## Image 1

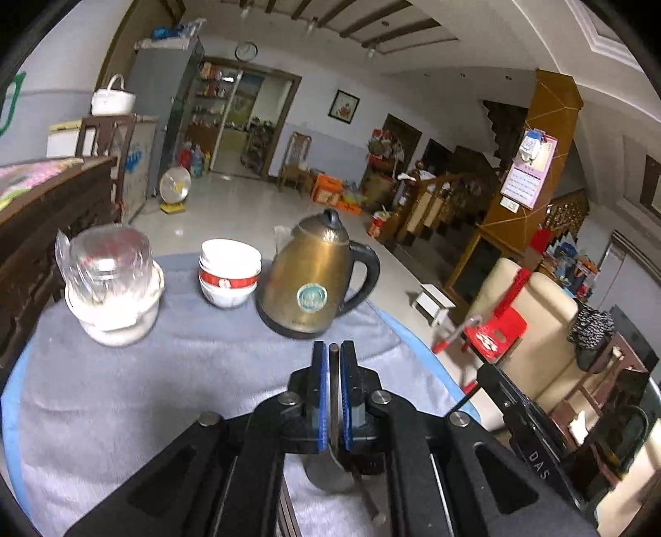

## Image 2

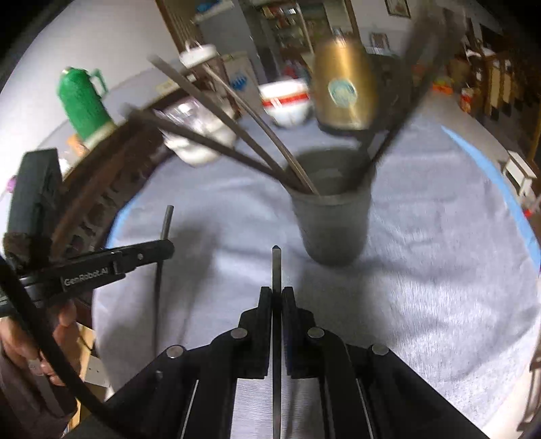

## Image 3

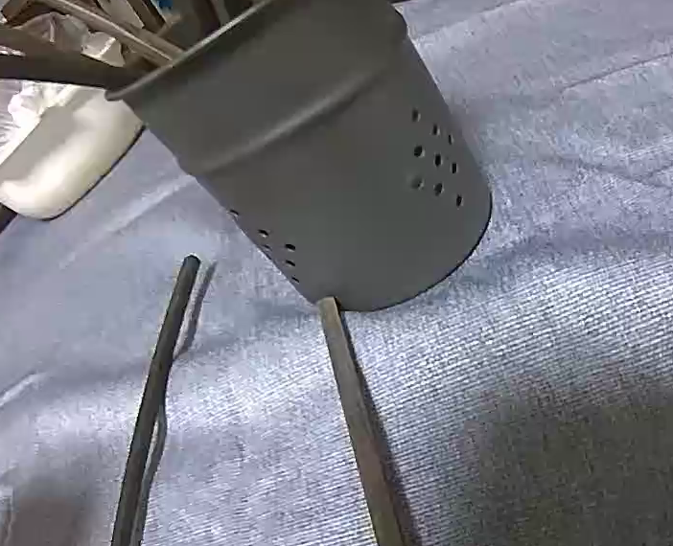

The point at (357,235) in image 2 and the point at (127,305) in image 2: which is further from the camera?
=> the point at (127,305) in image 2
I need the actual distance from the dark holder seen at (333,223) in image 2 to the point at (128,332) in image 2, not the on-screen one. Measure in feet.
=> 1.0 ft
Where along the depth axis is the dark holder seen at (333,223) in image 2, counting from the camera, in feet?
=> 0.5 ft
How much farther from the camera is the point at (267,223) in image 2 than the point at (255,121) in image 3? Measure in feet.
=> 0.5 ft
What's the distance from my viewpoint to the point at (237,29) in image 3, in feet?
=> 0.4 ft
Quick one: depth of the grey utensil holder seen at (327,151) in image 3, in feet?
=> 0.5 ft
